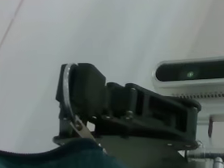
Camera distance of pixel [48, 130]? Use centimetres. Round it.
~100 cm
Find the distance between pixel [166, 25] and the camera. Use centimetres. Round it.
~146 cm
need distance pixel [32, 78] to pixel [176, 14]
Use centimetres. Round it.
~75 cm
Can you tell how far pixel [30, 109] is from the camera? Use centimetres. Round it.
~90 cm
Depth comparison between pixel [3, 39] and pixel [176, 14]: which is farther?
pixel [176, 14]
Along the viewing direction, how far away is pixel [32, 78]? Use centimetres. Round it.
~87 cm
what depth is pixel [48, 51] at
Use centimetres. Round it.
~88 cm
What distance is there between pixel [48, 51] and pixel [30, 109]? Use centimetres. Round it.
~11 cm
